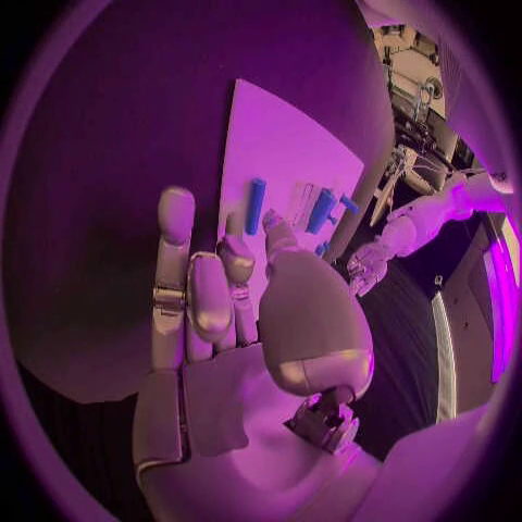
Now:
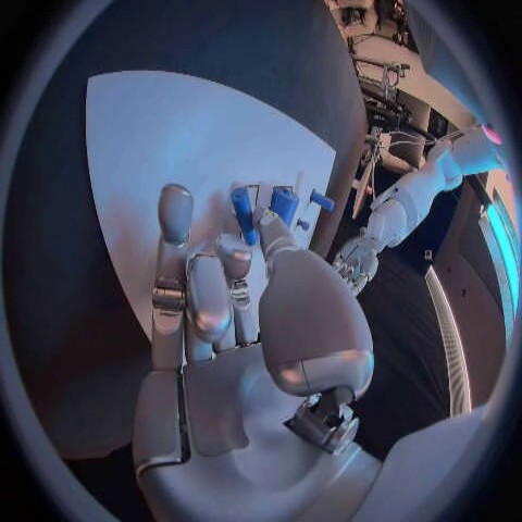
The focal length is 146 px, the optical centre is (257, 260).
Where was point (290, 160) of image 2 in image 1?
[332, 168]
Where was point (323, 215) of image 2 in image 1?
[346, 216]
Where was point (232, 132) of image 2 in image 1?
[304, 144]
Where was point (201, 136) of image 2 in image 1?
[289, 144]
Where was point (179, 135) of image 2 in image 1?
[278, 140]
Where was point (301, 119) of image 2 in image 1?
[344, 138]
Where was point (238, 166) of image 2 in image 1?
[302, 168]
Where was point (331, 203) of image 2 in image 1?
[355, 207]
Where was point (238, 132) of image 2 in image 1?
[307, 145]
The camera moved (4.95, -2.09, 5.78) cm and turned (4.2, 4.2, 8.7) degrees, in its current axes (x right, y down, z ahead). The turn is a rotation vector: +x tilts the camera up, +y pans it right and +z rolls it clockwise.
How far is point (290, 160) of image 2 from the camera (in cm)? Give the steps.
Match in image 1: (332, 168)
Lens distortion: too large to triangulate
Depth ≈ 17.9 cm
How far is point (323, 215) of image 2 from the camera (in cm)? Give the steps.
Match in image 1: (346, 216)
Lens distortion: too large to triangulate
Depth ≈ 40.2 cm
